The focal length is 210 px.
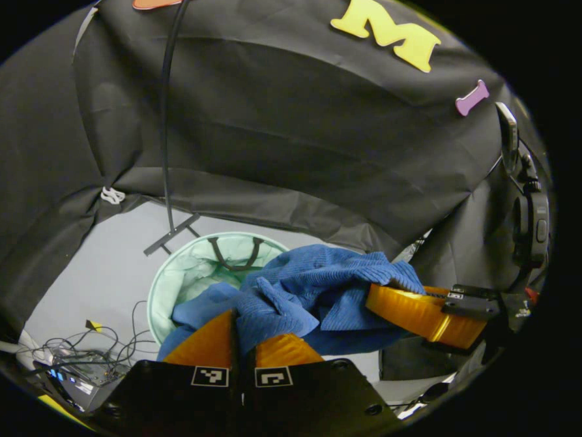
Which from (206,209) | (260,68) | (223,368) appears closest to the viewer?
(223,368)

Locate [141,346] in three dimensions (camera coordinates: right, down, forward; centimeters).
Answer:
(-48.9, 52.6, 45.3)

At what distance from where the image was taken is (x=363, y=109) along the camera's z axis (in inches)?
20.51

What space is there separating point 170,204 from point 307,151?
1.757 ft

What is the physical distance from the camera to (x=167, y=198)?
0.626 meters

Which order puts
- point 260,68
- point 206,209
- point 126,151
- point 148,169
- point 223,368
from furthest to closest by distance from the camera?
1. point 206,209
2. point 148,169
3. point 126,151
4. point 260,68
5. point 223,368

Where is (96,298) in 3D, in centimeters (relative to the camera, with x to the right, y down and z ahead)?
(-73.1, 36.8, 48.5)

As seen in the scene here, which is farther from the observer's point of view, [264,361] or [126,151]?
[126,151]

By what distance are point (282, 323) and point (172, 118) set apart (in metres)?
0.725

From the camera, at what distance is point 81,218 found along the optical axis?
59.4cm

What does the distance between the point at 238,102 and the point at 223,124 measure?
10.3 cm

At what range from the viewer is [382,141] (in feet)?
1.988

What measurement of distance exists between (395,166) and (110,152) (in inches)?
44.24

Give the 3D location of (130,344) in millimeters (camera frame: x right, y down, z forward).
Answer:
(-533, 522, 439)

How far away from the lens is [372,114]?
0.530m

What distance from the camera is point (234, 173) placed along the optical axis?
0.771 meters

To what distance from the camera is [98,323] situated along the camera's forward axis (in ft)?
1.393

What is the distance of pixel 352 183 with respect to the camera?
2.553 feet

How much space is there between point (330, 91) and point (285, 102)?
138 millimetres

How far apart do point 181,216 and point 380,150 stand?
0.896 m

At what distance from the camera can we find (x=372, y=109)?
51.4 cm

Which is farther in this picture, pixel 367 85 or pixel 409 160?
pixel 409 160
